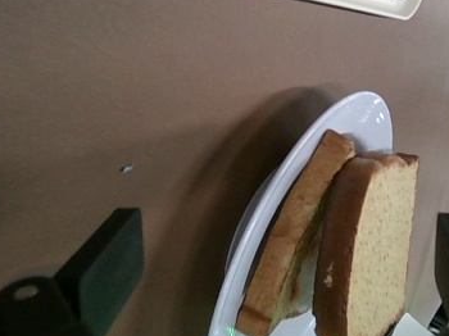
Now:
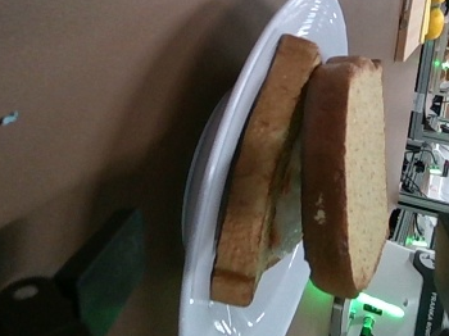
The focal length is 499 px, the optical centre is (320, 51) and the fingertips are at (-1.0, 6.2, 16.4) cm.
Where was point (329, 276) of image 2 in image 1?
[327, 331]
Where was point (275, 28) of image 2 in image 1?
[321, 124]
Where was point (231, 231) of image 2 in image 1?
[260, 277]
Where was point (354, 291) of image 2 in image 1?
out of view
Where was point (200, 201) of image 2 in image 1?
[239, 249]
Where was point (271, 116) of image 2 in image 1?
[306, 192]
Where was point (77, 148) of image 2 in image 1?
[164, 192]
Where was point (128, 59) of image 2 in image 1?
[210, 133]
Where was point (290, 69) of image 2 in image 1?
[328, 158]
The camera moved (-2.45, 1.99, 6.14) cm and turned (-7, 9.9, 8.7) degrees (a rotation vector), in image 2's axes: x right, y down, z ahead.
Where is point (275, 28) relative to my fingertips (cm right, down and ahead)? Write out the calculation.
Match in image 1: (321, 124)
Lens distortion: small
Corrected for the turn = (321, 124) rotated by (7, -9.9, -8.7) degrees = (241, 69)
Disparity in y = 69 - 28 = 41 px
Pixels from centre = 69 - 51 = 18 px
Depth = (focal length * move down - pixels from centre * move ahead) / disparity = (499 * 1.99 - 18 * 6.14) / 41 = (993.01 - 110.52) / 41 = 882.49 / 41 = 21.5 cm
Right of the camera = (x - centre x) * depth / focal length = (275 - 320) * 21.5 / 499 = -1.9 cm
Down from the camera = (y - centre y) * depth / focal length = (28 - 51) * 21.5 / 499 = -1.0 cm
From the fingertips = (right, down, depth) - fingertips = (-1.9, -1.0, 21.5) - (-1.0, 6.2, 16.4) = (-0.9, -7.2, 5.1) cm
Would closing now pinch that exact spot? no
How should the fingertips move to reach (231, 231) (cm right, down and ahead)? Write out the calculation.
Match in image 1: (260, 277)
Lens distortion: small
Corrected for the turn = (260, 277) rotated by (7, -9.9, -8.7) degrees = (205, 225)
Disparity in x = 205 - 231 = -26 px
Pixels from centre = 205 - 320 = -115 px
Depth = (focal length * move right - pixels from centre * move ahead) / disparity = (499 * (-2.45) - (-115) * 6.14) / (-26) = (-1222.55 - (-706.1)) / (-26) = -516.45 / (-26) = 19.9 cm
Right of the camera = (x - centre x) * depth / focal length = (231 - 320) * 19.9 / 499 = -3.5 cm
Down from the camera = (y - centre y) * depth / focal length = (231 - 51) * 19.9 / 499 = 7.2 cm
From the fingertips = (right, down, depth) - fingertips = (-3.5, 7.2, 19.9) - (-1.0, 6.2, 16.4) = (-2.5, 1.0, 3.5) cm
Would closing now pinch that exact spot? no
